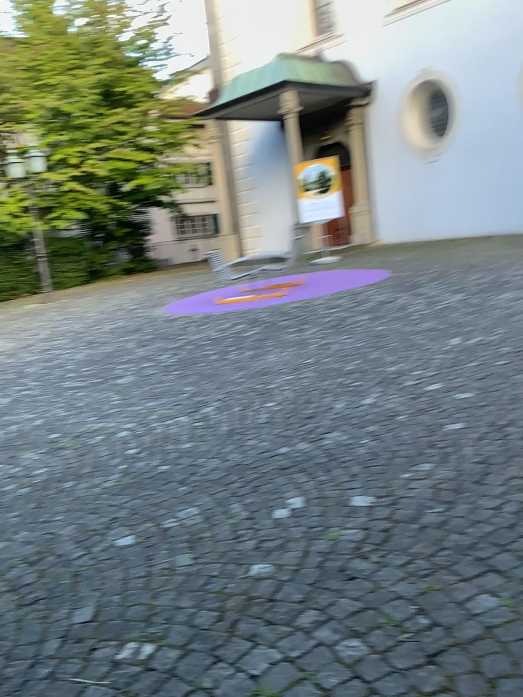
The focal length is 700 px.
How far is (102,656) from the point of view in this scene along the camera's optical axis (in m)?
2.22

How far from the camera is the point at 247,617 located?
230cm

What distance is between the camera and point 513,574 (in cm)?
225

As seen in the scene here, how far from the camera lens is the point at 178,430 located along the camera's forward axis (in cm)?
452

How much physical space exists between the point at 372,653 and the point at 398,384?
2905mm

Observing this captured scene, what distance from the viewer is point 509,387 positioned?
14.0ft

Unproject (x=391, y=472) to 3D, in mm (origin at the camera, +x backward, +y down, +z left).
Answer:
(-3308, 592, -617)

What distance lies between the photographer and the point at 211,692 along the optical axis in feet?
6.38

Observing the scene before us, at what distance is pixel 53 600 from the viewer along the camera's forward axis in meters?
2.64

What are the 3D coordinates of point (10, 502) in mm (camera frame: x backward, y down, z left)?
(-3790, 847, 1376)

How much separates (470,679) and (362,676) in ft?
0.94

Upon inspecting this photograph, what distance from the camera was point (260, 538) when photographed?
113 inches

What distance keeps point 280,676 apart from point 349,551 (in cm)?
74

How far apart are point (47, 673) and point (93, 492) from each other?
156 centimetres

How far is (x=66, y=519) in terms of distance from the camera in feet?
11.2

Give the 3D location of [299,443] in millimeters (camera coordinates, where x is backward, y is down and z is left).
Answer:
(-3915, 535, -215)

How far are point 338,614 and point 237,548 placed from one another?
0.69m
